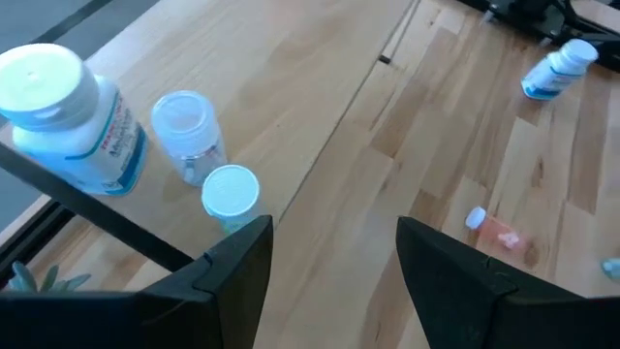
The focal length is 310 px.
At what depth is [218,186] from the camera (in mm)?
147

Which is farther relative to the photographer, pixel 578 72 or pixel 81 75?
pixel 578 72

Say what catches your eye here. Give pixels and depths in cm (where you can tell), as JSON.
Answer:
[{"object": "large white bottle", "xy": [68, 121], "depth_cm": 14.2}, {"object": "small white-capped bottle", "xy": [230, 192], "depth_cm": 14.6}, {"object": "clear bottle", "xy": [186, 131]}]

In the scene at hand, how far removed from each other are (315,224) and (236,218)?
0.219 metres

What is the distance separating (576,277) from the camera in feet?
1.207

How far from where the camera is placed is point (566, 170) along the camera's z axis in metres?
0.433

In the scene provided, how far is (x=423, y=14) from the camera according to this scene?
1.771ft

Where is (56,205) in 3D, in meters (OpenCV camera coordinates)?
(-0.264, 0.028, 0.321)

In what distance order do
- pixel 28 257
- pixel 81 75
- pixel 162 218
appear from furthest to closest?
pixel 28 257
pixel 162 218
pixel 81 75

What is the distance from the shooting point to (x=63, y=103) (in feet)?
0.444

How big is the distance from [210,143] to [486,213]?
33.3 cm

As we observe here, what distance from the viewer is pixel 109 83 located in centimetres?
16.7

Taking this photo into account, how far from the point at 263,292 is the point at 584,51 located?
0.541 metres

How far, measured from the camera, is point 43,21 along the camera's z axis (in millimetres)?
1489

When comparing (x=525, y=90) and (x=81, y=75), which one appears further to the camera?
(x=525, y=90)

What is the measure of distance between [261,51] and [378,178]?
0.688 feet

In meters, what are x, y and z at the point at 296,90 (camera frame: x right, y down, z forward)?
(-0.012, -0.070, 0.252)

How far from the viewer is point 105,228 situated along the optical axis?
0.159 metres
